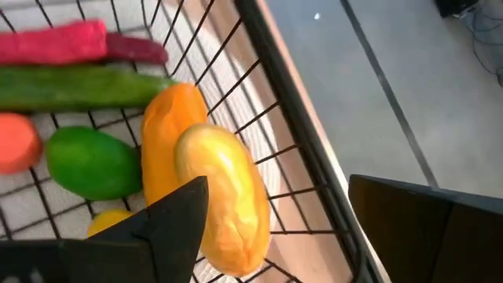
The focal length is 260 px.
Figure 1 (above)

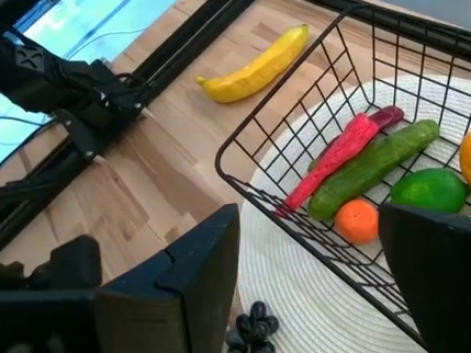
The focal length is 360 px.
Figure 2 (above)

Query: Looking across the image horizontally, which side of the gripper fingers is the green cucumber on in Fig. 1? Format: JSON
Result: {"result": "left"}
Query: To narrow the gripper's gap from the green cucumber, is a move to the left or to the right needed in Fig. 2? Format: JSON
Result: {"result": "right"}
